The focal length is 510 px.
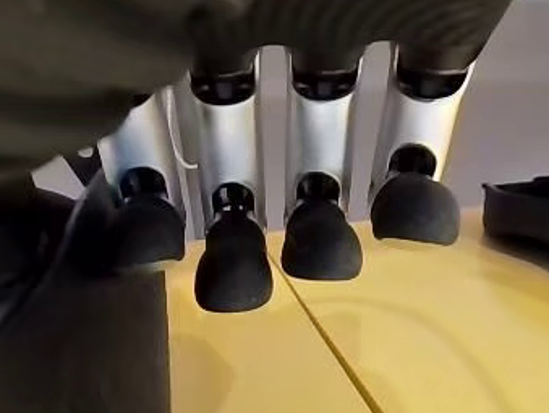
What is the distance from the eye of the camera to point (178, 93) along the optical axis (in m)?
0.12

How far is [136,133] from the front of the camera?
4.13 inches

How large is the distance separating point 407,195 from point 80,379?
0.243 feet

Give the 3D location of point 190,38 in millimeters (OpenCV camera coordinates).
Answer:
(-11, -22, 73)

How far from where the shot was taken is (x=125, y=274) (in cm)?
10.0

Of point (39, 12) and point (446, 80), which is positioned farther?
point (446, 80)

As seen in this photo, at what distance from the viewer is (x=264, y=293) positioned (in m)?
0.11

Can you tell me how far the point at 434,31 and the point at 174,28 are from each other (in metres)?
0.04

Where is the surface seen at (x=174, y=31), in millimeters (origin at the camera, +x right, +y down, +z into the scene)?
(-12, -21, 68)

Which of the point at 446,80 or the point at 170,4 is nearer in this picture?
the point at 170,4

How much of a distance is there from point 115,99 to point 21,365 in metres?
0.04

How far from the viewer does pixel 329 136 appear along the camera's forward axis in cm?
12.0

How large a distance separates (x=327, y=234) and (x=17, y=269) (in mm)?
62

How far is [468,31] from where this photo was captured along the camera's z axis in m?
0.09

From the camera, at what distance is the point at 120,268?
0.323ft

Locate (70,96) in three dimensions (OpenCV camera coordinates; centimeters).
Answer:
(-2.5, -1.3, 6.5)

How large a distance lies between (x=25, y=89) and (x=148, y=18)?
1.6cm

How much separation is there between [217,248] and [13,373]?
4.9 centimetres

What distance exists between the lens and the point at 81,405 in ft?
0.27

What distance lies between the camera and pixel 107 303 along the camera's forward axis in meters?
0.10
